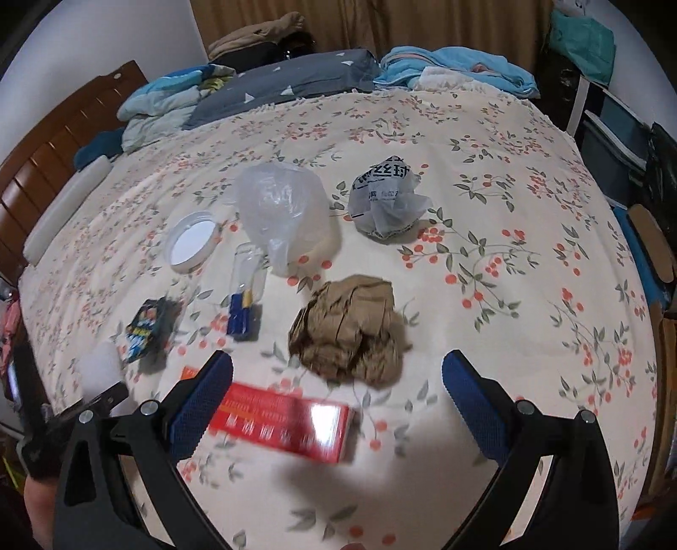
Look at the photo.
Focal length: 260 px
**Question:** Tell me how far into the scene the surface at (484, 419) sits, measured from the camera.
A: 4.8 centimetres
B: 7.2 centimetres
**Answer:** B: 7.2 centimetres

**Question:** Tell me: the surface at (307, 118) or the surface at (154, 291), which is nearer the camera?
A: the surface at (307, 118)
B: the surface at (154, 291)
**Answer:** B: the surface at (154, 291)

**Question:** The surface at (417, 469) vs the surface at (287, 131), which is nearer the lens?
A: the surface at (417, 469)
B: the surface at (287, 131)
**Answer:** A: the surface at (417, 469)

**Question:** Which of the two, the surface at (127, 255) or the surface at (327, 278), is further from the camera?
A: the surface at (127, 255)
B: the surface at (327, 278)
**Answer:** A: the surface at (127, 255)

**Question:** How much is the distance from the surface at (417, 469) to the surface at (154, 291)?
A: 34.4 centimetres
B: 48.3 centimetres
C: 67.8 centimetres
D: 24.5 centimetres
**Answer:** A: 34.4 centimetres

